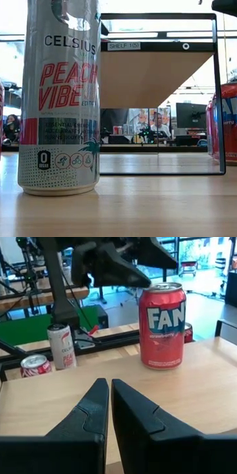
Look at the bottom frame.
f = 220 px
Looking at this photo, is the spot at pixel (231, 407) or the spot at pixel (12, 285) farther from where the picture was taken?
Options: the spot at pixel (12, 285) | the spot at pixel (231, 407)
the spot at pixel (12, 285)
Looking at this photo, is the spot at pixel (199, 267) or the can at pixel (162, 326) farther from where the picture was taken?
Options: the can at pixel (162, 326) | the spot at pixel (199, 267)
the spot at pixel (199, 267)
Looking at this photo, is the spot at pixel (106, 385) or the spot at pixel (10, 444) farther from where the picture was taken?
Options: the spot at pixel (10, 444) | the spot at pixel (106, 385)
the spot at pixel (106, 385)
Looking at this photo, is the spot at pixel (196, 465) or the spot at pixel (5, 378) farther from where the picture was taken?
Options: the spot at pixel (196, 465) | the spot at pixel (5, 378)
the spot at pixel (5, 378)
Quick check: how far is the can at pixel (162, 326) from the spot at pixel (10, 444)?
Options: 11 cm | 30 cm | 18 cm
30 cm
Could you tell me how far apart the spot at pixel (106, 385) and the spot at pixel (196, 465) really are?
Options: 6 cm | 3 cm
6 cm
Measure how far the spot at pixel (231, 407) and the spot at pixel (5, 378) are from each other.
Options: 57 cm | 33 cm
33 cm
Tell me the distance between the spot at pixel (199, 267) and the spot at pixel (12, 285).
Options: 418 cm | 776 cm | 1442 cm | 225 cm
418 cm
